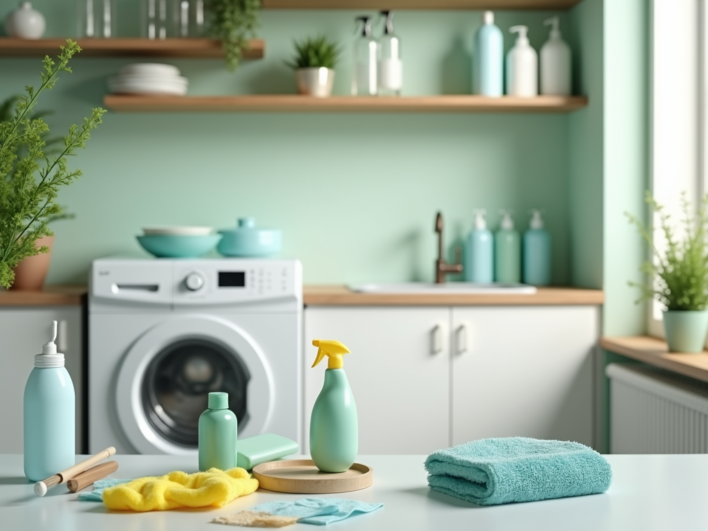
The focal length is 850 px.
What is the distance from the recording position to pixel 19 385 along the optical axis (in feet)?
9.64

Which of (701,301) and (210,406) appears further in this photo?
(701,301)

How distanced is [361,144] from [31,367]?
1.57 metres

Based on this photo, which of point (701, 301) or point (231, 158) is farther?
point (231, 158)

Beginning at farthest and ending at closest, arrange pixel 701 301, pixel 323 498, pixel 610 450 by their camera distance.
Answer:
pixel 610 450 → pixel 701 301 → pixel 323 498

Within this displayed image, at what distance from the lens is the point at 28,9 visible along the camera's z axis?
328cm

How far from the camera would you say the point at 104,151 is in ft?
11.5

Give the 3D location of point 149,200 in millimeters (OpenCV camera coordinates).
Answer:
(-851, -272, 3520)

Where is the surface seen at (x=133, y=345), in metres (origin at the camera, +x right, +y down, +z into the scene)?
(-0.76, 0.27, 2.89)

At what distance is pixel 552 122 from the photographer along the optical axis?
11.8ft

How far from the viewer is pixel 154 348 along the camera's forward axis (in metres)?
2.88

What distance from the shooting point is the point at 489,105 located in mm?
3309

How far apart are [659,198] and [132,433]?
6.83ft

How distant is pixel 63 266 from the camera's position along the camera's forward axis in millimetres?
3500

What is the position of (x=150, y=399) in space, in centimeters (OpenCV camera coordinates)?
(-71, 47, 294)

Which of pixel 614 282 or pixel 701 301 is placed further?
pixel 614 282

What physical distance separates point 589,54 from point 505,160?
0.55 metres

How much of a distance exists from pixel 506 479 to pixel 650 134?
240 centimetres

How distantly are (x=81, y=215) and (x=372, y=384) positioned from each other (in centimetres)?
144

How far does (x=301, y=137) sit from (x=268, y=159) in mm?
165

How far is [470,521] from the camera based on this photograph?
1.01 m

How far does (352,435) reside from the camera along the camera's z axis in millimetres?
1210

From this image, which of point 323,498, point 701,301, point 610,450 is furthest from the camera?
point 610,450
